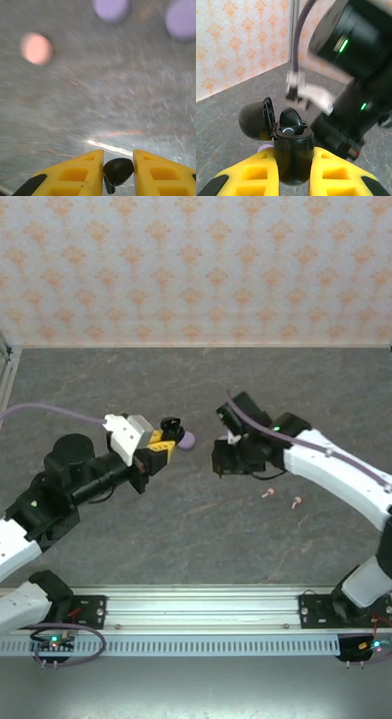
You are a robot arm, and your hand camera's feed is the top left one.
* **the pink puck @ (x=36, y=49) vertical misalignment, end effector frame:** up 3 cm
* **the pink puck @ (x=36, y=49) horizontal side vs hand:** left
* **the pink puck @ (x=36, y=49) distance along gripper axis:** 20 cm
